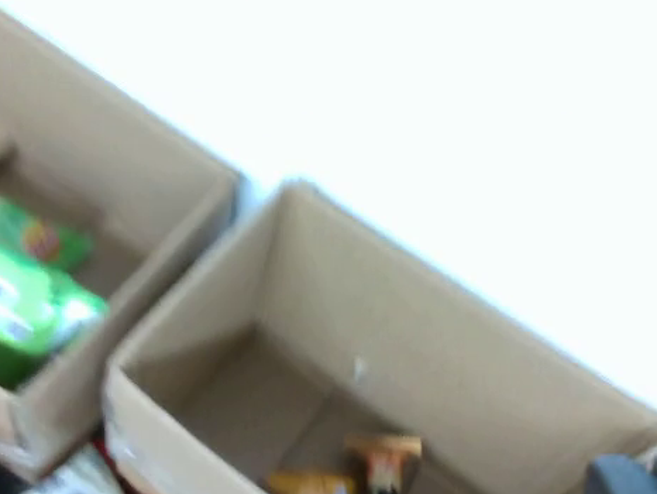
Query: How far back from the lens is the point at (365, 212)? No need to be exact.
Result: About 22 in
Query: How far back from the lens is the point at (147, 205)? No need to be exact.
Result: About 26 in
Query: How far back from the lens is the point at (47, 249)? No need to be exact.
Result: About 26 in
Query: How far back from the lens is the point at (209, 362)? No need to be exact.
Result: About 24 in
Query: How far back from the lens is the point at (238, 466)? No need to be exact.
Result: About 24 in
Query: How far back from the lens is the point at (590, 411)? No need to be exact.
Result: About 21 in
